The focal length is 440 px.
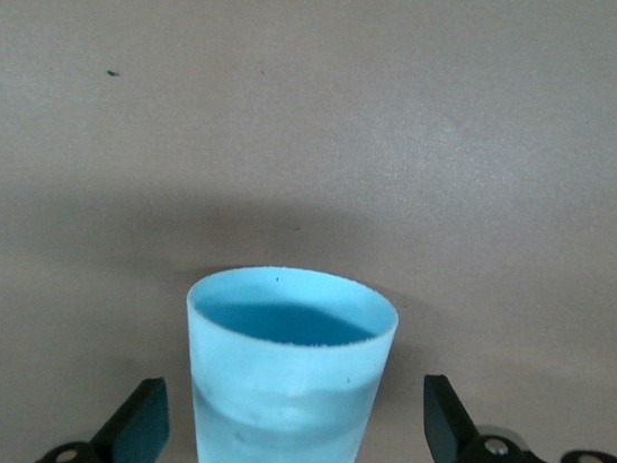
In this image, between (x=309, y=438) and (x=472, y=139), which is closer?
(x=309, y=438)

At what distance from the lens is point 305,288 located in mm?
191

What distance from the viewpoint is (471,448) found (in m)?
0.104

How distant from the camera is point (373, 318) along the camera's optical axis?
18.5 cm

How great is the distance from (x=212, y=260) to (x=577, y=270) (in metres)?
0.161

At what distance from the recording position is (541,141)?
18.3 centimetres

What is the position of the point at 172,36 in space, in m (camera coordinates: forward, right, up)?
(0.184, -0.057, 0.082)

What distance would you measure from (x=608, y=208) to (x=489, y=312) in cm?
6.9

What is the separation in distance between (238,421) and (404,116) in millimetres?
135

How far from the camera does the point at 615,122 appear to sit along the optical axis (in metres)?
0.181

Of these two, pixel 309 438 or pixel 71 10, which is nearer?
pixel 309 438

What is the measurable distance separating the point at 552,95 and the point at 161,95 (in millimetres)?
167

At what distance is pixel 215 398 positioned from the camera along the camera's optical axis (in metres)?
0.146

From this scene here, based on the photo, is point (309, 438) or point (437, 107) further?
point (437, 107)

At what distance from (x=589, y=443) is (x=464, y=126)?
15.7cm

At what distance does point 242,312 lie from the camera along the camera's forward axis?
0.616 feet

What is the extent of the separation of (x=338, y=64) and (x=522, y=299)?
13.1cm

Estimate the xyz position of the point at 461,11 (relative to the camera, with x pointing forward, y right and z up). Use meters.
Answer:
(0.179, 0.064, 0.092)

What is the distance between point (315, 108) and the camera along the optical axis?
18.5cm

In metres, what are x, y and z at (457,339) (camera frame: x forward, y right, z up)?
(0.193, 0.067, -0.048)

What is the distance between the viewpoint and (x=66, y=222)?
0.632 feet
